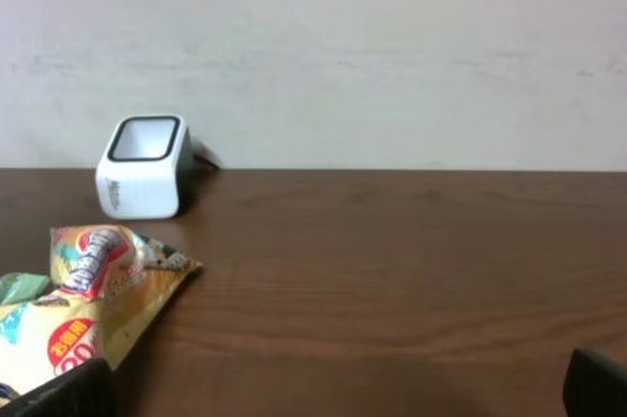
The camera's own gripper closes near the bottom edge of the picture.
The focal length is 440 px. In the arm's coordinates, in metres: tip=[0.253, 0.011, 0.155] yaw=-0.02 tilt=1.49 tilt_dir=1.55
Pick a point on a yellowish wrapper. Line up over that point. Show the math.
Yellowish wrapper: pixel (2, 348)
Where the gripper would land: below the picture
Offset right in the picture ≈ -0.175 m
Offset up in the picture ≈ 0.103 m
Picture right, in the arm's axes = (cos(yaw), sin(yaw)) = (cos(-0.02), sin(-0.02)) = (1.000, -0.020)
Picture up, in the arm's axes = (-sin(yaw), cos(yaw)) = (0.020, 1.000)
Move = offset right * picture right + offset up * picture up = -0.175 * (1.000, -0.020) + 0.103 * (0.020, 1.000) = (-0.173, 0.106) m
Target = tip + move = (0.253, 0.011) + (-0.173, 0.106) = (0.080, 0.117) m
Length of the move = sqrt((-0.173)^2 + 0.106^2) = 0.203 m
Lined up already (within 0.02 m)? 0.203 >= 0.02, so no
